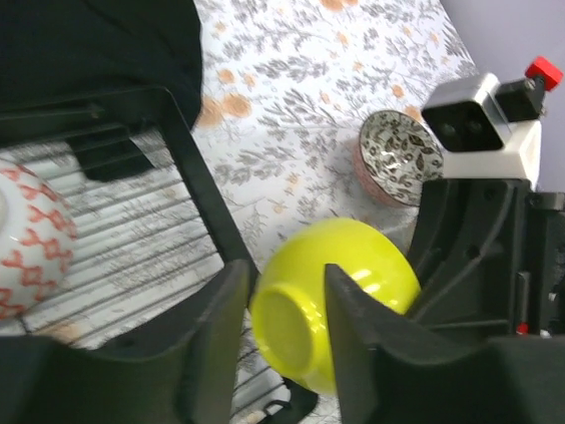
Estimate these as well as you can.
excess range of point <394, 1> relative to point <256, 124> - 0.20 m
shallower of point <477, 57> and the red-patterned bowl located at <15, 241> - the red-patterned bowl located at <15, 241>
camera proximity point <324, 71> vs point <148, 144> - point <148, 144>
